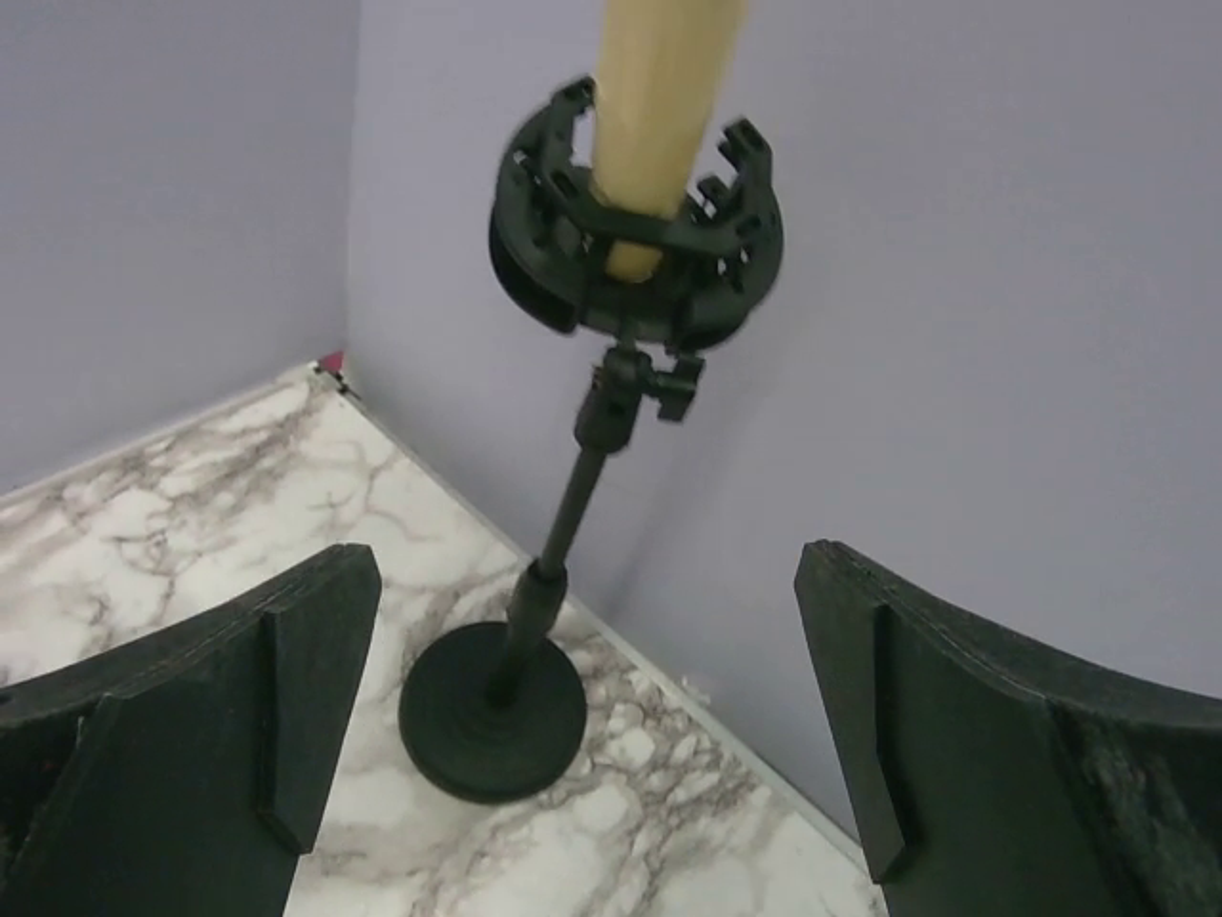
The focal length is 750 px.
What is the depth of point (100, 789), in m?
0.070
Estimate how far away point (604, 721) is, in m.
0.462
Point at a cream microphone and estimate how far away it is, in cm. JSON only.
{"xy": [669, 48], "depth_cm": 18.0}
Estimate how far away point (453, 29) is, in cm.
40.7
